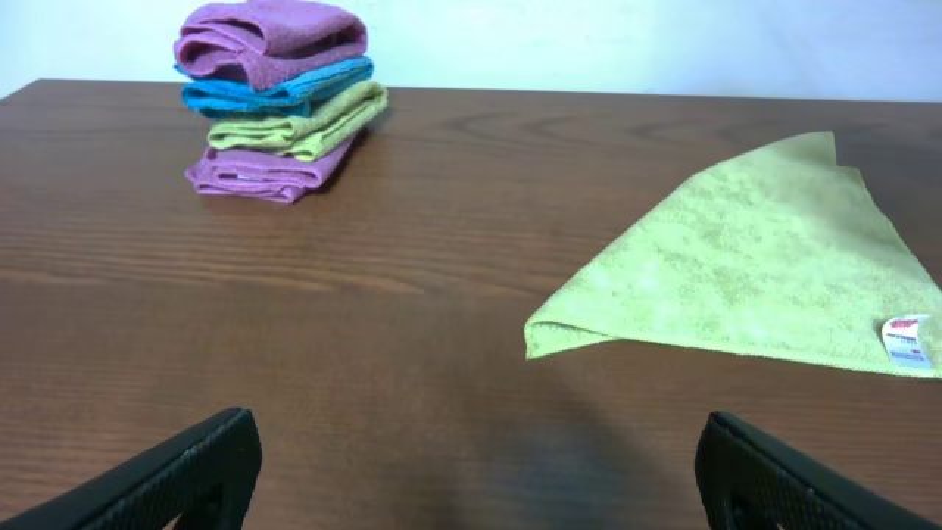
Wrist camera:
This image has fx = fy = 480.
- TCP to the cloth at x=256, y=41 along tool axis: 13.0 inches.
- gripper tip distance to the white label at x=901, y=329: 13.6 inches.
- sideways offset of the cloth at x=256, y=41 from fingertips: Left by 6.6 inches.
- wrist-cam vertical offset from the tool axis to the cloth at x=256, y=41: Up by 2.6 inches.
